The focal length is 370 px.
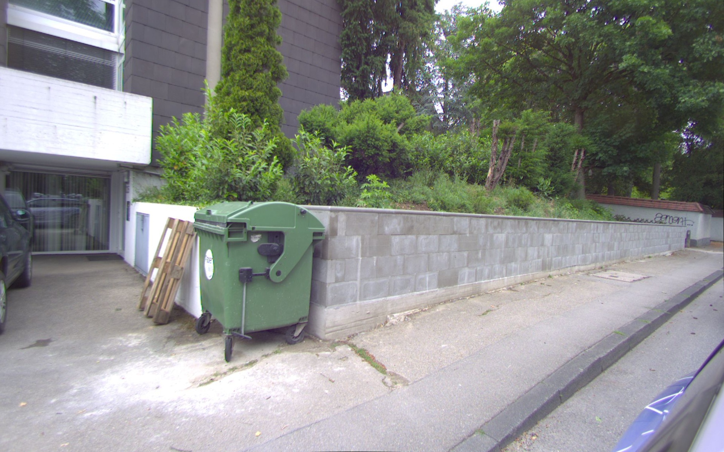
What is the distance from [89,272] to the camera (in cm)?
706

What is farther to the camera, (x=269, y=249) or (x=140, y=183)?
(x=140, y=183)

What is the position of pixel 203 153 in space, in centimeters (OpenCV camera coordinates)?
(-199, -85, 483)

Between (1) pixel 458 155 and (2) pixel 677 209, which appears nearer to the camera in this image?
(1) pixel 458 155

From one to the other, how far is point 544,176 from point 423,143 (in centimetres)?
589

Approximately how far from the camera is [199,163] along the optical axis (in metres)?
4.69

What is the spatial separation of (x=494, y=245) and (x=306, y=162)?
340 centimetres

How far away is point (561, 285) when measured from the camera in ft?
23.0

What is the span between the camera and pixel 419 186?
8.56 m

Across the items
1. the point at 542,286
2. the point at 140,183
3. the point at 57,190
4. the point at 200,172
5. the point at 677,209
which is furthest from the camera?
the point at 677,209

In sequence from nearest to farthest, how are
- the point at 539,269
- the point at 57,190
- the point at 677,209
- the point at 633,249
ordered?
1. the point at 539,269
2. the point at 57,190
3. the point at 633,249
4. the point at 677,209

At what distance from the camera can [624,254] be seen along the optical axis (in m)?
11.2

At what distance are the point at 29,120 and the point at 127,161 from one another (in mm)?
1565

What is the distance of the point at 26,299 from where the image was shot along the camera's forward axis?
17.0 feet

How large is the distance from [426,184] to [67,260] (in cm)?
801

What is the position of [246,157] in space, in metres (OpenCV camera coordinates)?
(-1.44, -0.81, 4.86)

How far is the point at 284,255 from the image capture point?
3560mm

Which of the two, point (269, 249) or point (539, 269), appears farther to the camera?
point (539, 269)

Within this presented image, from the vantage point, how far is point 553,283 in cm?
715

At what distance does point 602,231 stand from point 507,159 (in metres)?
4.20

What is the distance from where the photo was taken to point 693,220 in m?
19.6

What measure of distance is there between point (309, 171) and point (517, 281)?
4237 mm

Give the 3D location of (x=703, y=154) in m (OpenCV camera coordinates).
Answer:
(19.68, -3.69, 21.28)
